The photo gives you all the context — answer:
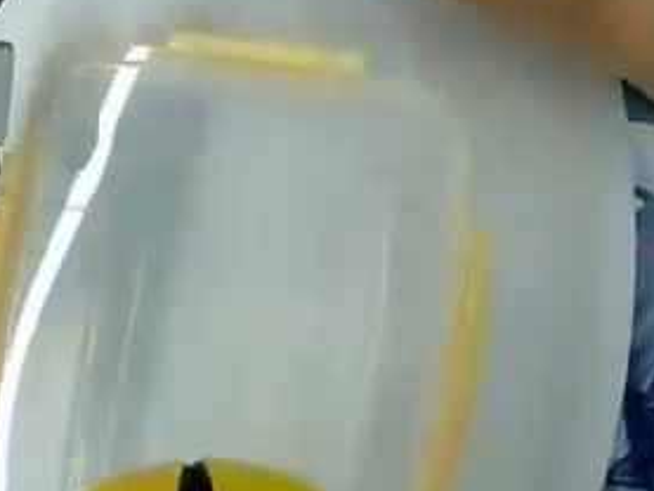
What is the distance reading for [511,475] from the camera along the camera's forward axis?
211 mm

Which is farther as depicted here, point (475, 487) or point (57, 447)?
point (475, 487)

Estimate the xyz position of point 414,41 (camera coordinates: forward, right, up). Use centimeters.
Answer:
(23.8, 4.9, 10.1)

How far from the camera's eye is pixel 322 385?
204 millimetres

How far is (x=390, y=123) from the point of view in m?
0.23

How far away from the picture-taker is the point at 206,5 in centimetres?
22.6

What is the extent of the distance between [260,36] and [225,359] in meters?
0.15

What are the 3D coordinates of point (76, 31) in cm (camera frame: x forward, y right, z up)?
(21.4, -12.3, 11.1)

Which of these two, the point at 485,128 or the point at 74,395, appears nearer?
the point at 74,395

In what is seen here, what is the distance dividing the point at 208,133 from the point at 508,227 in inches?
5.80

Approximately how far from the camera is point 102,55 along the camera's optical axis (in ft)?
0.70

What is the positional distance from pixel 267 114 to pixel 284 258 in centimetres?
6.6

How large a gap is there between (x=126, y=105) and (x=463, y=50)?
174 millimetres

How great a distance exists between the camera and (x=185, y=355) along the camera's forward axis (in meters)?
0.20

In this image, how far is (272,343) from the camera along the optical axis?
0.20 m

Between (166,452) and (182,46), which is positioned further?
(182,46)

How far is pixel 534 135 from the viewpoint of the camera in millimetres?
240

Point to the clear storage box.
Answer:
(246, 303)
